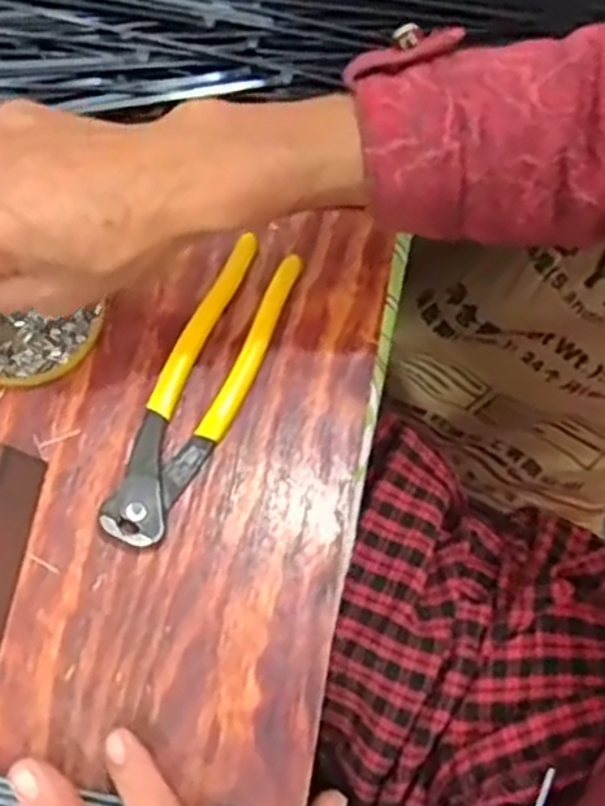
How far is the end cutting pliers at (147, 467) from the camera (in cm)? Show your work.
Edges: (256, 239), (108, 536)
Real span parallel to the image plane ≈ 15.8 cm
Span in pixels = sqrt((256 - 108)^2 + (536 - 239)^2) = 332 px
Focal length ≈ 900 px
Depth = focal length * real span / span in pixels = 900 * 15.8 / 332 = 42.8 cm
